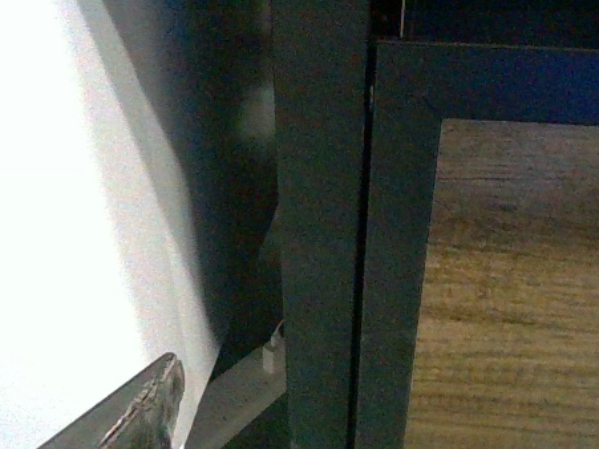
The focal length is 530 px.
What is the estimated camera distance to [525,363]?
271 millimetres

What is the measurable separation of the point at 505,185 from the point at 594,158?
0.123ft

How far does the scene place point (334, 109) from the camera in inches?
8.11

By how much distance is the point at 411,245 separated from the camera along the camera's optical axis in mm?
228

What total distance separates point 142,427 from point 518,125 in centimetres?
19.0

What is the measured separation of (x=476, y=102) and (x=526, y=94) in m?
0.018

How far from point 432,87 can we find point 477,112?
0.063 feet

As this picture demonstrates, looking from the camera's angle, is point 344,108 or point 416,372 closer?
point 344,108

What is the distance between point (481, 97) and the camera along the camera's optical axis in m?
0.190

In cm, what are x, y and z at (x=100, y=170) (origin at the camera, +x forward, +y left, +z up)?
(23.6, 8.4, 2.2)

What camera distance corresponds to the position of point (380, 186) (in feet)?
0.711

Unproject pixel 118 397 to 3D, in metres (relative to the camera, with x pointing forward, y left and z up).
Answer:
(0.084, 0.028, -0.027)

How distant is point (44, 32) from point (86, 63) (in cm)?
2.3

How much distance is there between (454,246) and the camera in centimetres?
24.7

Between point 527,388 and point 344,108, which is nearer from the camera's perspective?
point 344,108

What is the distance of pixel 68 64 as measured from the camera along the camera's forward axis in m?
0.212

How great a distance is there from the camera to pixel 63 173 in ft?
0.709

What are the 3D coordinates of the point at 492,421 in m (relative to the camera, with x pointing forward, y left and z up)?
(0.299, -0.115, -0.117)

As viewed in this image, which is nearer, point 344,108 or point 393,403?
point 344,108

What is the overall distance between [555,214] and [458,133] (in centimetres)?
5.9

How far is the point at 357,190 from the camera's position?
0.728 ft
